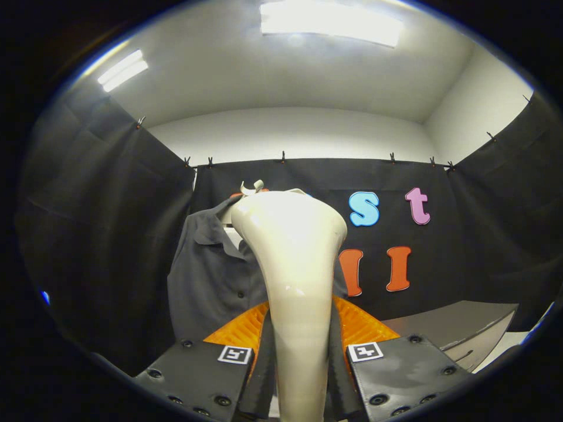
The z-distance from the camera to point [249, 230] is 5.3 inches.
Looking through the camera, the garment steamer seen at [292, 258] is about 4.6 inches away.
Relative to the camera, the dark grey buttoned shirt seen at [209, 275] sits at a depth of 16.8 inches.
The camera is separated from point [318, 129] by 88.7 inches.
